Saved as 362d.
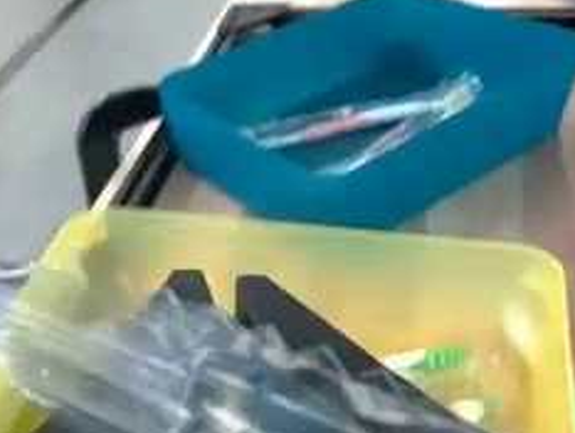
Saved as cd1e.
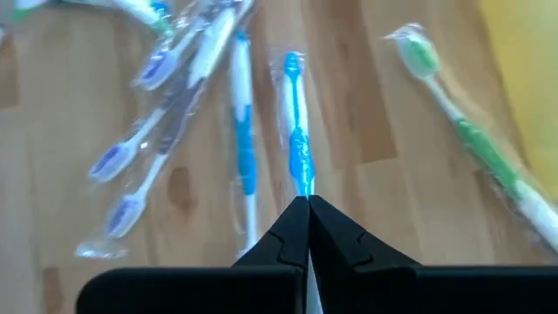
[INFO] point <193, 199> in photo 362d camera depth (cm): 56.2
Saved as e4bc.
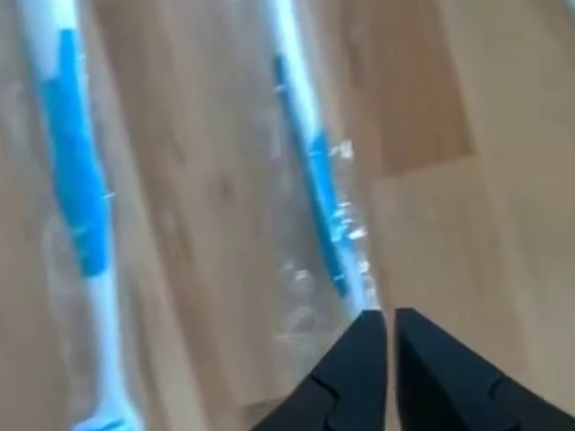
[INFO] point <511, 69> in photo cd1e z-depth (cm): 18.3
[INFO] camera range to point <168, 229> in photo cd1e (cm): 19.3
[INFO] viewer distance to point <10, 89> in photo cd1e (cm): 21.8
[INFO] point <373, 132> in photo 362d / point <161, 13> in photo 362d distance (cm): 265.9
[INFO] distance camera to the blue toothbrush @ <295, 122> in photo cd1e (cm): 19.0
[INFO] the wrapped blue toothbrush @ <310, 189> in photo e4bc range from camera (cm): 13.5
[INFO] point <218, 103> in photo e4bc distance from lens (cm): 13.9
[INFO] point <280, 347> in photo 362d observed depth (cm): 8.5
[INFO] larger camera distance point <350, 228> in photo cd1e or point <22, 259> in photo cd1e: point <22, 259> in photo cd1e
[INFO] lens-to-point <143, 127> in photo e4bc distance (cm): 14.1
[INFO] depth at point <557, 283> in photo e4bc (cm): 13.0
